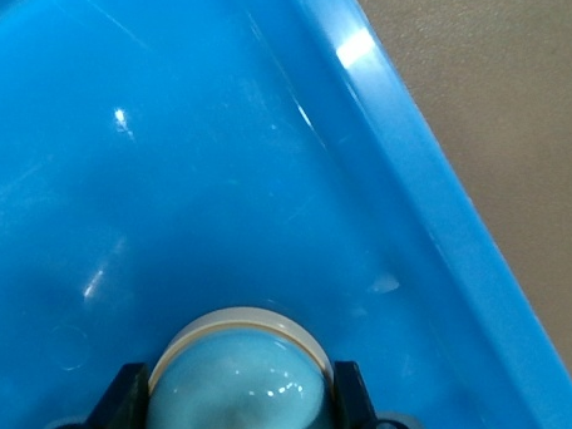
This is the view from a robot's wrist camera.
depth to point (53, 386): 17.0 cm
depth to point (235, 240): 16.4 cm
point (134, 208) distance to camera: 16.3 cm
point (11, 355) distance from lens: 16.9 cm
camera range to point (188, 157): 16.1 cm
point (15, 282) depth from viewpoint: 16.7 cm
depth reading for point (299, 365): 13.5 cm
